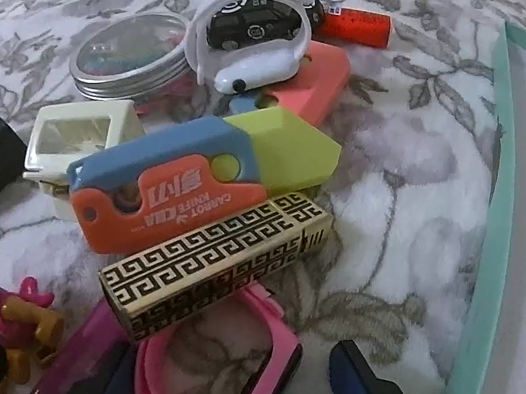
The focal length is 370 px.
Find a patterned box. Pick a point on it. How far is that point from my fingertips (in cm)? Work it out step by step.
Where the fingertips would meet: at (234, 349), depth ≈ 12.9 cm
Patterned box: at (167, 282), depth ≈ 10.1 cm
Forward = object depth - fingertip depth = 10.1 - 12.9 = -2.8 cm
Right of the fingertips ≈ -1.9 cm
Down from the fingertips ≈ -2.7 cm
Total distance = √(forward² + right² + down²) = √((-2.8)² + (-1.9)² + (-2.7)²) = 4.3 cm
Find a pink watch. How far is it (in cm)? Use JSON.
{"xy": [262, 389], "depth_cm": 10.1}
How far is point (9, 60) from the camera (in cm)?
23.5
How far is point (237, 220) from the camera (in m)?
0.122
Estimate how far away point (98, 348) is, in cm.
12.0
